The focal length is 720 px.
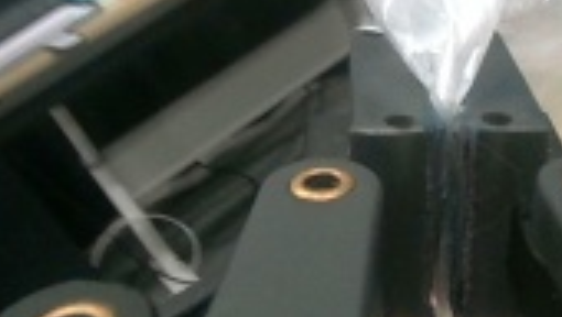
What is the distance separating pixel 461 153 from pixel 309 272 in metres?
0.033

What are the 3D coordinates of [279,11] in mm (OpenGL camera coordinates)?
(2, 370, -1804)

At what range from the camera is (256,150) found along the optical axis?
2127 millimetres

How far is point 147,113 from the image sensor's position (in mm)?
1702

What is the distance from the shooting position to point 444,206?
93 mm

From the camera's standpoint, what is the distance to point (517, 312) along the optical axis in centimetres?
8.7

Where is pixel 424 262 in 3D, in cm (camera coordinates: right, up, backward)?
(1.8, -1.3, -9.0)

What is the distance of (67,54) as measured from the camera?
1.083 m

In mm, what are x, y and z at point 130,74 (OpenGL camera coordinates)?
(-327, 191, -1660)

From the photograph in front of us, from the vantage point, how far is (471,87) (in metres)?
0.096

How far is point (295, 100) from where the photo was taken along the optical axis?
2.255 meters

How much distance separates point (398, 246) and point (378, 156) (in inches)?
0.46

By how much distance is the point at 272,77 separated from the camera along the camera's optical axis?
1.832 metres

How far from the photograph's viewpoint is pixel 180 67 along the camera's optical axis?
5.650 feet
